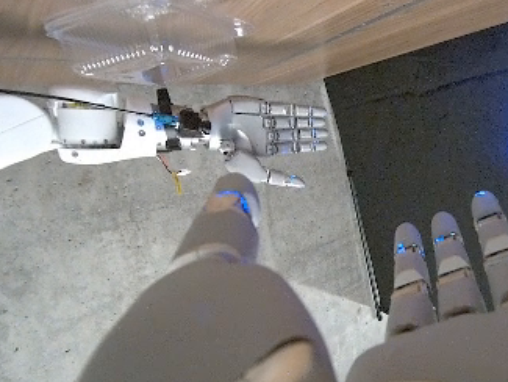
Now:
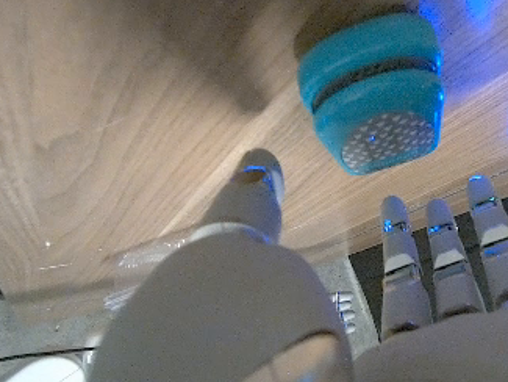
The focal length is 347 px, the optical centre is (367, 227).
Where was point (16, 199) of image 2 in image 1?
out of view
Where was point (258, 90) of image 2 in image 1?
out of view
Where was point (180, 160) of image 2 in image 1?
out of view
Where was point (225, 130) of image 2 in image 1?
out of view
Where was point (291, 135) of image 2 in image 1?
out of view
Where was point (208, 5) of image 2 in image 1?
out of view
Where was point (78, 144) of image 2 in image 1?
out of view
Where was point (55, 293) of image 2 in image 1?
out of view
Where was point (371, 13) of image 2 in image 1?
out of view
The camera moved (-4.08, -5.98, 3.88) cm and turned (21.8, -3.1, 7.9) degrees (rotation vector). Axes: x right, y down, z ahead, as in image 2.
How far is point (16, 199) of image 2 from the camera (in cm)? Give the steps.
Match in image 1: out of view, so can't triangulate
Depth ≈ 17.5 cm
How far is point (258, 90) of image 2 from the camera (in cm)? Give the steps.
Match in image 1: out of view, so can't triangulate
Depth ≈ 14.0 cm
